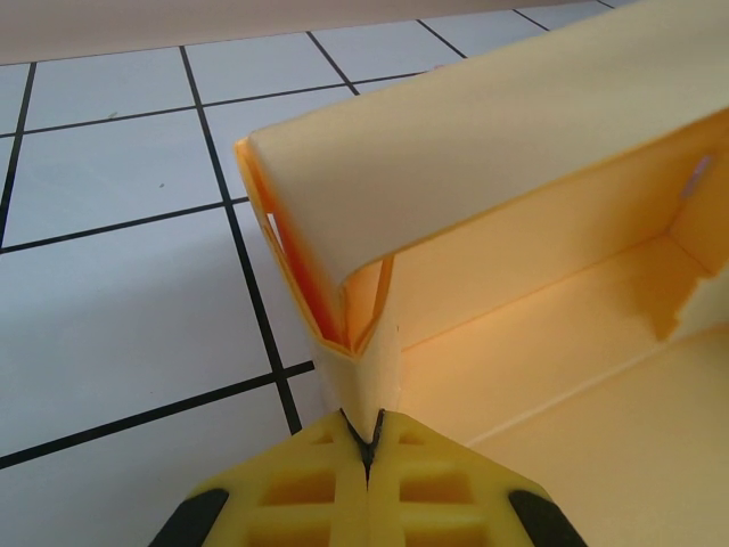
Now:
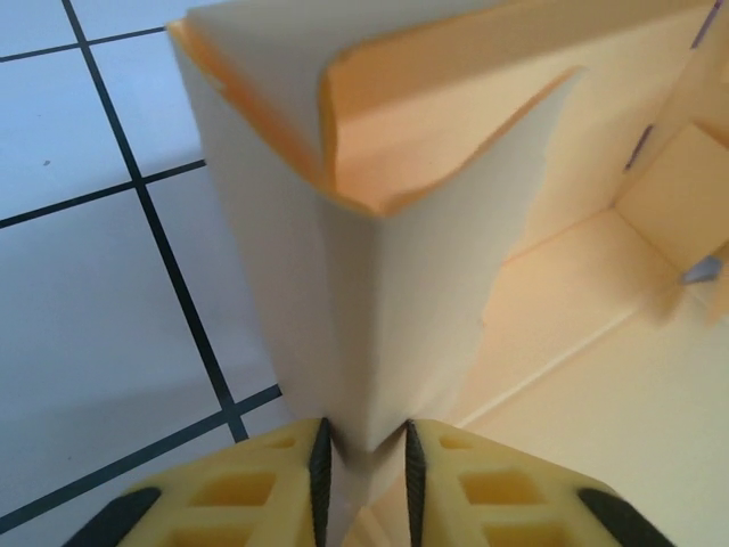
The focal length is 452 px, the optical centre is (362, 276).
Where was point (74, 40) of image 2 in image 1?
[192, 103]
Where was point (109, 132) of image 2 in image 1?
[210, 168]
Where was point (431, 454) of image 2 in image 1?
on the gripper
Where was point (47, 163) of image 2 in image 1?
[162, 185]
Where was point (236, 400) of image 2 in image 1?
[284, 366]
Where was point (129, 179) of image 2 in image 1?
[221, 200]
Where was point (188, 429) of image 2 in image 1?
[245, 382]
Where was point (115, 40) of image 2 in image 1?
[222, 105]
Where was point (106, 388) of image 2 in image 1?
[187, 346]
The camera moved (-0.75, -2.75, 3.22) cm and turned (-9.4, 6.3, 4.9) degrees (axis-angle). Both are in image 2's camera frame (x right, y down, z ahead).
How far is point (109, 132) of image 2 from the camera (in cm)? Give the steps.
Match in image 1: (210, 168)
Lens distortion: small
Corrected for the turn = (210, 168) rotated by (9.4, -6.3, -4.9) degrees = (129, 96)
Shift in y = 96 - 132 = -36 px
Pixels from centre = 96 - 276 = -180 px
Depth = (focal length * move down - pixels from centre * move ahead) / shift = (452 * (-2.75) - (-180) * 3.22) / (-36) = (-1243 - (-579.6)) / (-36) = -663.4 / (-36) = 18.4 cm
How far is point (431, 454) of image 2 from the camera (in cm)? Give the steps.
Match in image 1: it moves with the camera, so can't triangulate
Depth by eye: about 7.4 cm
